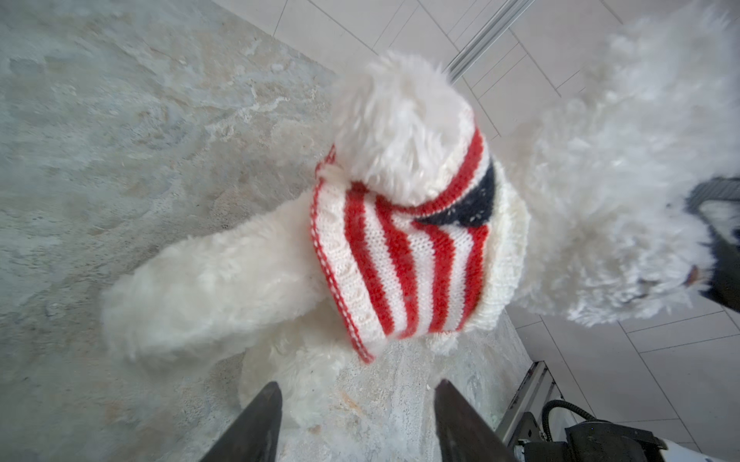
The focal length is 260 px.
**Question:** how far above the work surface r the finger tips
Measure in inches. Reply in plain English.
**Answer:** The drop is 5.7 inches.

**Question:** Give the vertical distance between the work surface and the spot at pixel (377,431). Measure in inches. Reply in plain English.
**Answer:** It's 0.0 inches up.

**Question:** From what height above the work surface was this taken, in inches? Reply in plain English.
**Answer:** It's 9.0 inches up.

